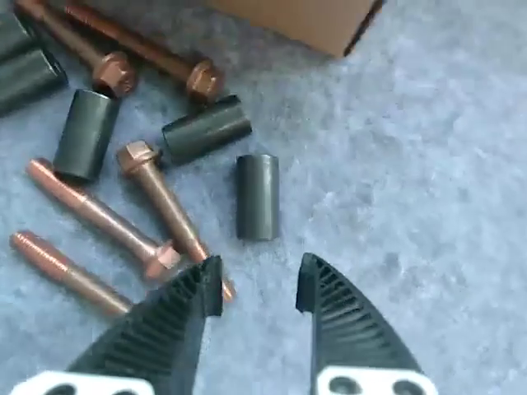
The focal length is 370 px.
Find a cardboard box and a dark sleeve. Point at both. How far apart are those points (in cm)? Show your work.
Cardboard box: pixel (288, 16), depth ~ 15.3 cm
Dark sleeve: pixel (258, 197), depth ~ 15.5 cm
Gap in the image plane ~ 7.6 cm
Depth gap = 15.5 - 15.3 = 0.2 cm
Distance = sqrt(gap in the image plane**2 + depth gap**2) = sqrt(7.6**2 + 0.2**2) = 7.6 cm
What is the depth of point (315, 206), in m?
0.163
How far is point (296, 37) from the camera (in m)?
0.163
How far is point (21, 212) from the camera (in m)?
0.159
